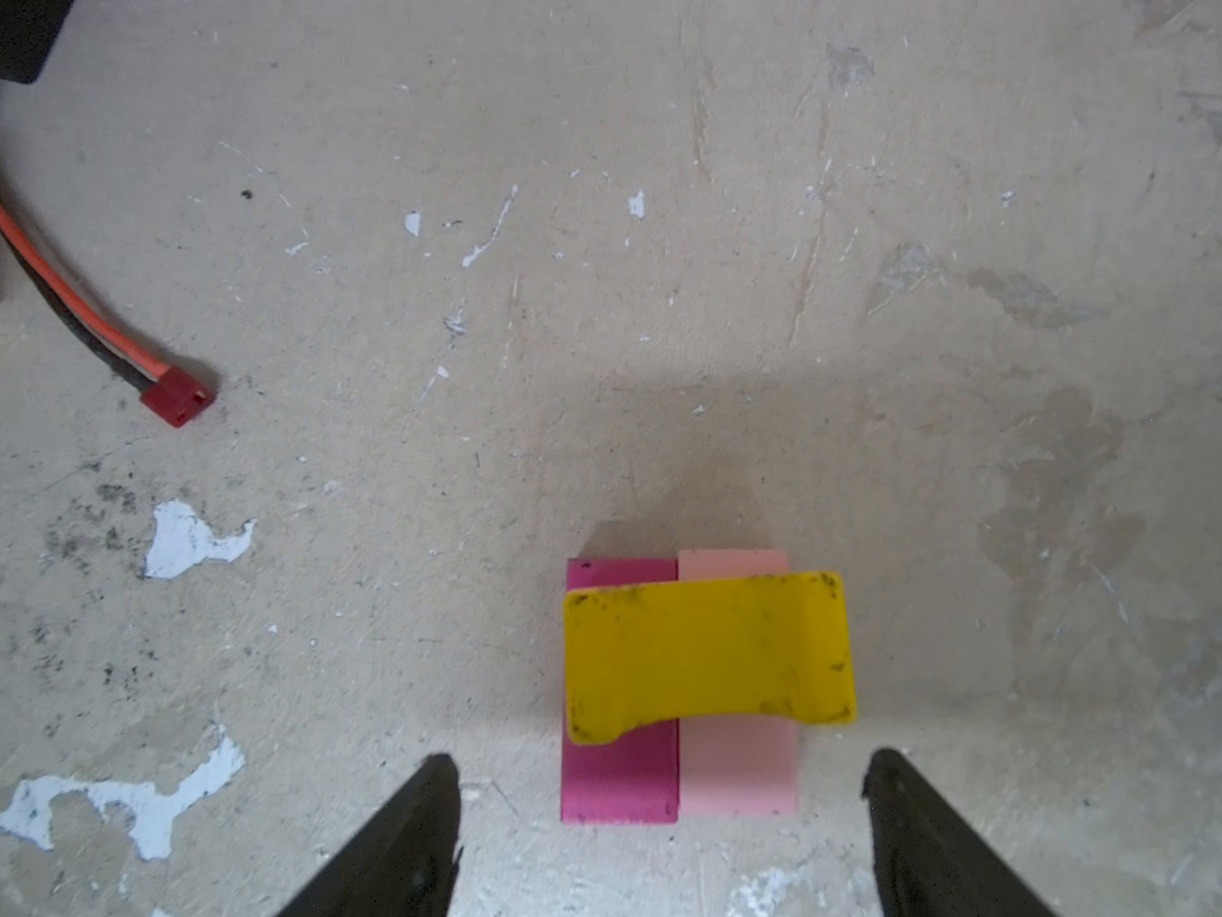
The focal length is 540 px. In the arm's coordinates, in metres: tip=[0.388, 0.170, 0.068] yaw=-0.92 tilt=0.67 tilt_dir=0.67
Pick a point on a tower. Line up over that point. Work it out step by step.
Tower: pixel (708, 657)
Where the gripper would land: (657, 731)
Offset right in the image ~ 0.010 m
Offset up in the image ~ 0.019 m
Image right, in the arm's axes = (cos(yaw), sin(yaw)) = (cos(-0.92), sin(-0.92)) = (0.606, -0.796)
Image up, in the arm's axes = (-sin(yaw), cos(yaw)) = (0.796, 0.606)
Move = offset right * image right + offset up * image up = 0.010 * (0.606, -0.796) + 0.019 * (0.796, 0.606) = (0.021, 0.004) m
Goal = tip + move = (0.388, 0.170) + (0.021, 0.004) = (0.409, 0.174) m
Distance to move = sqrt(0.021**2 + 0.004**2) = 0.021 m
Lined up before the move (within 0.02 m)? 0.021 >= 0.02, so no
